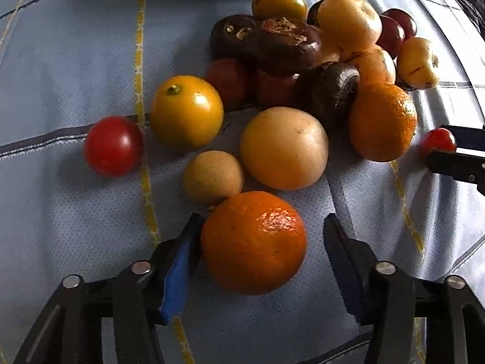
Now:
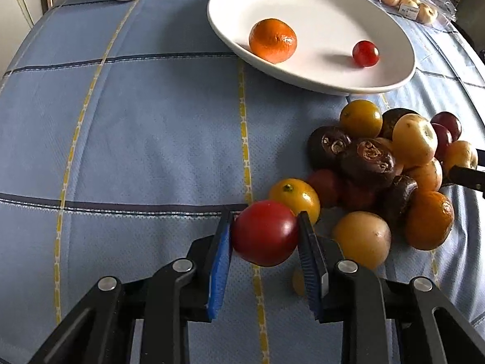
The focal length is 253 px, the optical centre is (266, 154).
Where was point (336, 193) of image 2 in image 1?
[241, 86]
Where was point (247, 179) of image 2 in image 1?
[137, 87]
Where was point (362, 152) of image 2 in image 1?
[270, 27]
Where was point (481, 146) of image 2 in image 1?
[444, 56]
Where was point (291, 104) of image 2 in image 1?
[198, 4]
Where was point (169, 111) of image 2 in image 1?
[66, 36]
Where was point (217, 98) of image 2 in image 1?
[116, 12]
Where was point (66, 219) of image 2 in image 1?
out of view
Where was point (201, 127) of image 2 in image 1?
[94, 43]
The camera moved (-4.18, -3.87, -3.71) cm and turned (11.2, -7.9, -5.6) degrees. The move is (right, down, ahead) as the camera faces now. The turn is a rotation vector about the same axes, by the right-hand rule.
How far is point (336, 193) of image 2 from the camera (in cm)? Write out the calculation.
In image 1: (241, 86)
Lens distortion: small
With the camera's turn undone = (241, 86) rotated by (-11.2, 7.9, 5.6) degrees = (280, 137)
Shift in x = 280 - 336 = -56 px
Pixels from centre = 280 - 266 = 14 px
Depth = (focal length * move right - pixels from centre * move ahead) / shift = (253 * (-4.18) - 14 * (-3.71)) / (-56) = (-1057.54 - (-51.94)) / (-56) = -1005.6 / (-56) = 18.0 cm
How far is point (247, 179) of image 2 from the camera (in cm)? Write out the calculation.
In image 1: (137, 87)
Lens distortion: too large to triangulate
Depth by eye: about 19.1 cm
